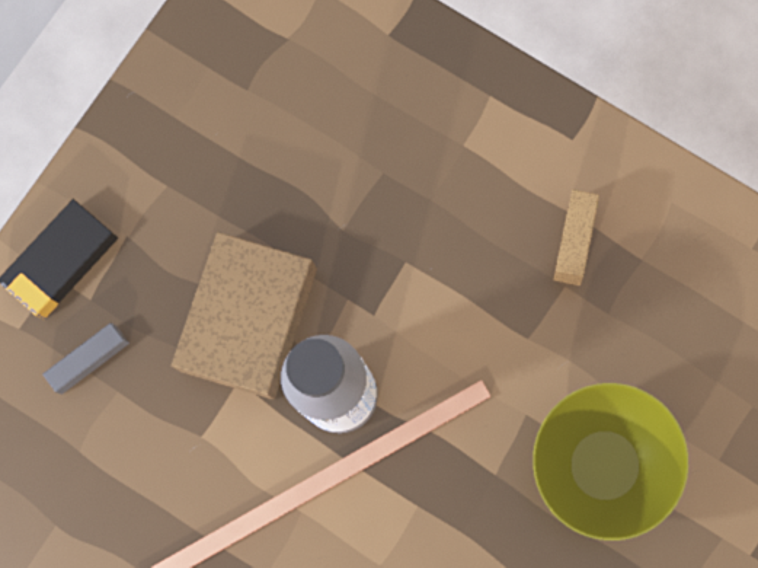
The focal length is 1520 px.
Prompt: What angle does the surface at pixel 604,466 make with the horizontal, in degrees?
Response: 0

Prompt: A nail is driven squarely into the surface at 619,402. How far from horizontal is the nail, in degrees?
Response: 30

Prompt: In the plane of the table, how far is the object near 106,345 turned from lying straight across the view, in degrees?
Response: 38

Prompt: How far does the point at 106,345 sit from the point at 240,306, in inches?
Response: 3.5

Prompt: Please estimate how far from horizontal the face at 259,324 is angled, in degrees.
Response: 0

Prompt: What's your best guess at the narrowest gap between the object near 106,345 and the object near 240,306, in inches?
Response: 1.4

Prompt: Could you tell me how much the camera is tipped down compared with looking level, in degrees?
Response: 79

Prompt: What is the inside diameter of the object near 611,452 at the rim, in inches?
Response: 3.5

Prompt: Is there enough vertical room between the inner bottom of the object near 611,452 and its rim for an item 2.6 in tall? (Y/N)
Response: N

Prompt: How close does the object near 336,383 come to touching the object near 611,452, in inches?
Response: 3.9

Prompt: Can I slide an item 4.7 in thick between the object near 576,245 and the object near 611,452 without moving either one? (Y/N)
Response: N

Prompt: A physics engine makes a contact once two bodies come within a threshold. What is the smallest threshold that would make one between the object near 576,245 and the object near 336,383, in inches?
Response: 5.0

